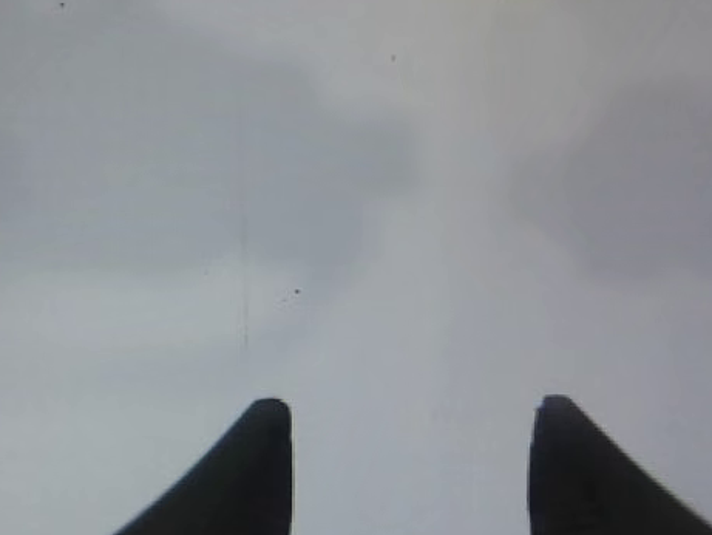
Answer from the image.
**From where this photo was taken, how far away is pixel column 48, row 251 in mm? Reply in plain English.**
Roughly 249 mm.

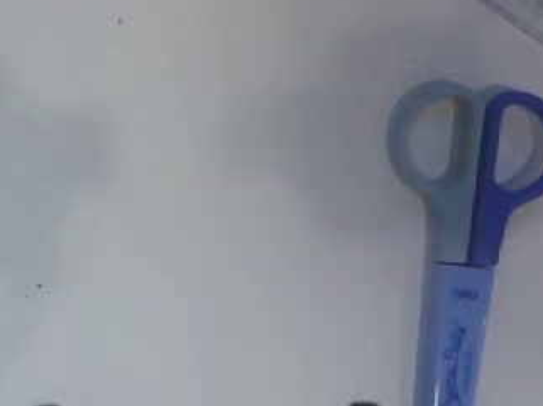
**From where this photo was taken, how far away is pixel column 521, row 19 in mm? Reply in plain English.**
Roughly 271 mm.

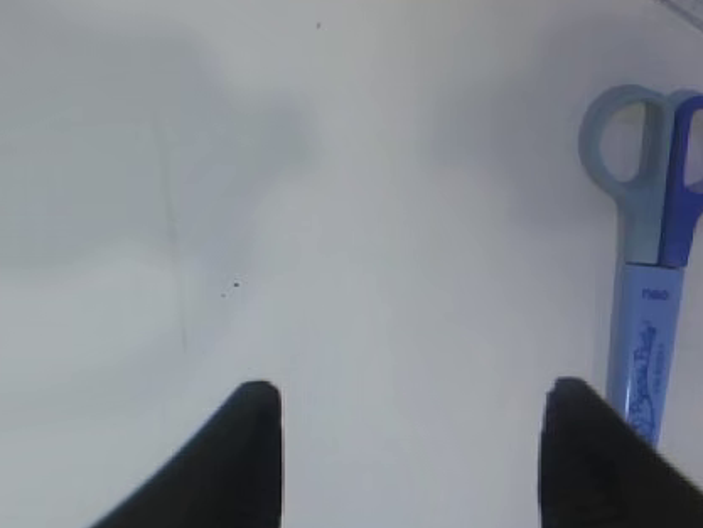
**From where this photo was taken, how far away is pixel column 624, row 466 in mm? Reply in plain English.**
Roughly 92 mm.

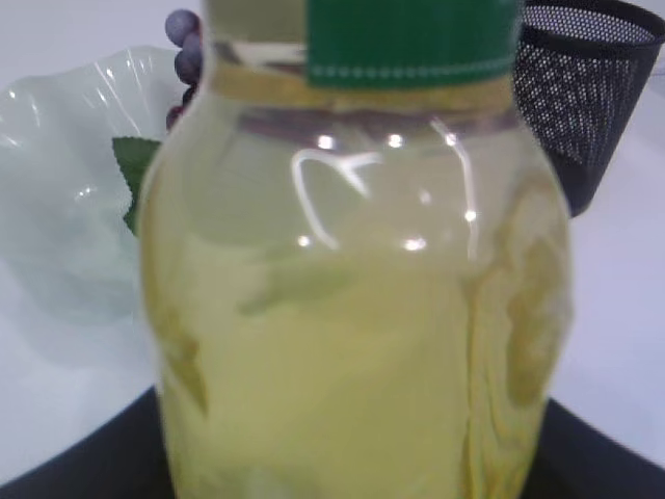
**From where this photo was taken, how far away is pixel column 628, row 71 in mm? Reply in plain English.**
Roughly 239 mm.

